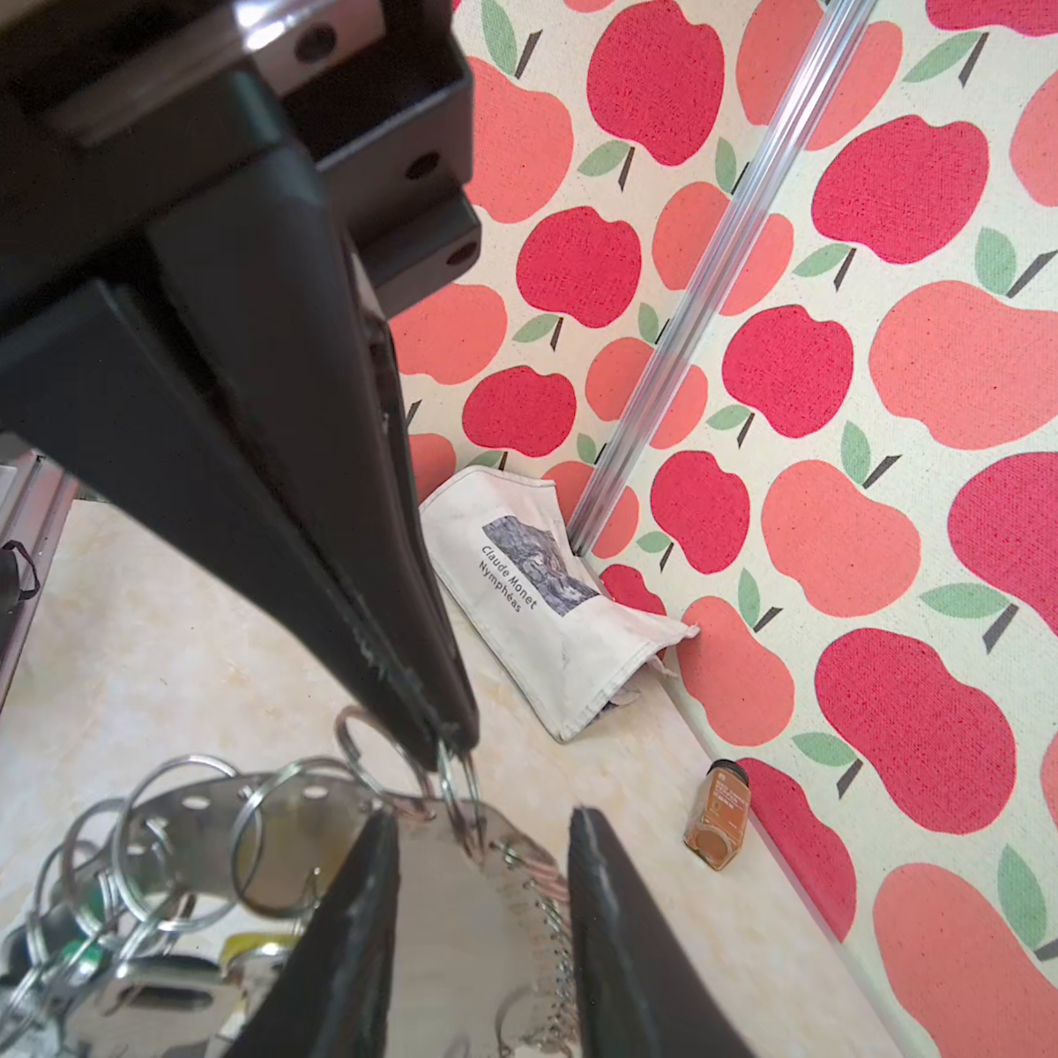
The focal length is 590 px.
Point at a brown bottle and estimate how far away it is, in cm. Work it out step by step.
Pixel: (723, 795)
Edges: (706, 863), (735, 762)
Apparent size = sqrt((735 - 706)^2 + (863 - 762)^2) = 105 px
Real size: about 10.4 cm
Depth = focal length * real size / apparent size = 590 * 10.4 / 105 = 58.4 cm
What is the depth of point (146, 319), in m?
0.07
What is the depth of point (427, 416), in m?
0.83
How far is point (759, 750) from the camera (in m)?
0.71
